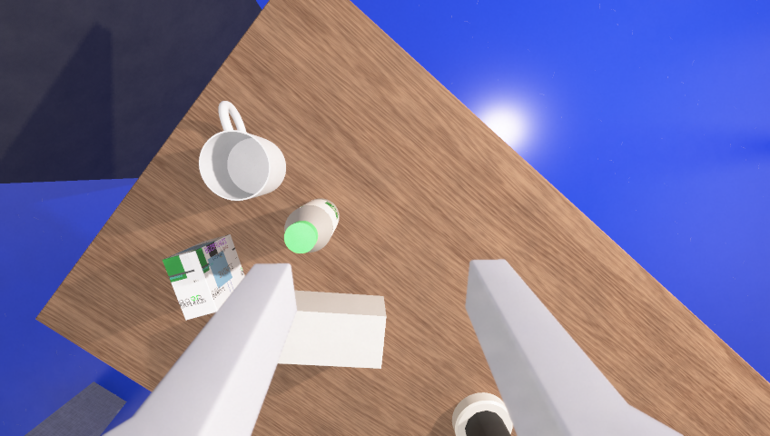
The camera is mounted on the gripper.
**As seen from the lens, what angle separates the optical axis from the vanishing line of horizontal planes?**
about 81°

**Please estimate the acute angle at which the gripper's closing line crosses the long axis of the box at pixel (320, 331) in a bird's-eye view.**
about 6°

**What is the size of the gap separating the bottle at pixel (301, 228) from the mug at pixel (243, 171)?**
about 43 mm

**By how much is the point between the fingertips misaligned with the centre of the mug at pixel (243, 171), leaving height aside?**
about 154 mm

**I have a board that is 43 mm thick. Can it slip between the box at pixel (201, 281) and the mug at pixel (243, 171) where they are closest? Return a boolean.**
true

